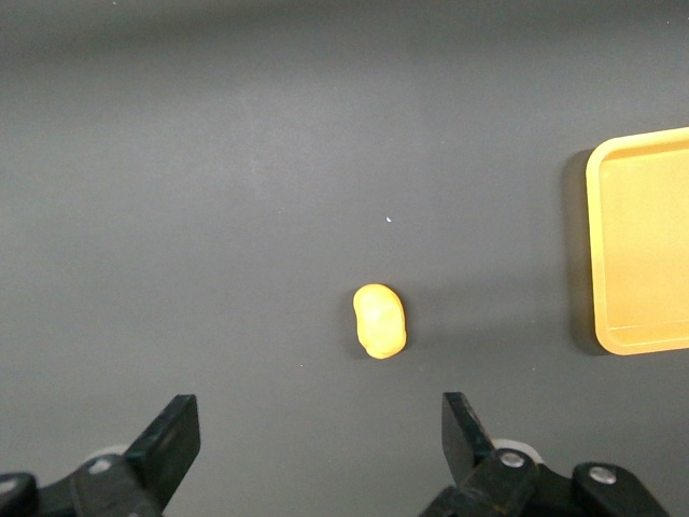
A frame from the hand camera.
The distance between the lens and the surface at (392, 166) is 520 mm.
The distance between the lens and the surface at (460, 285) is 541 mm.
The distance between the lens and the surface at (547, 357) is 549 mm.
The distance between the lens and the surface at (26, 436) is 600 mm.
